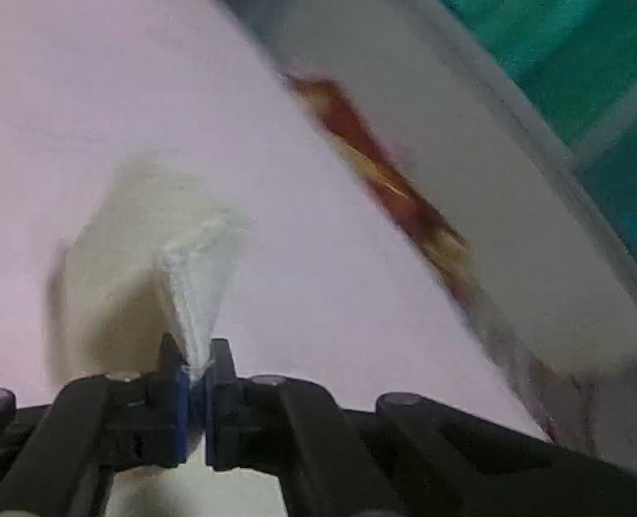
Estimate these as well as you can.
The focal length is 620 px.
distance camera point <616, 175> Answer: 1821 millimetres
Distance from camera: which is greater, point <348, 388> or point <156, 43>? Answer: point <156, 43>
Where along the depth axis is point <230, 417>, counting from the camera? Answer: 106 millimetres
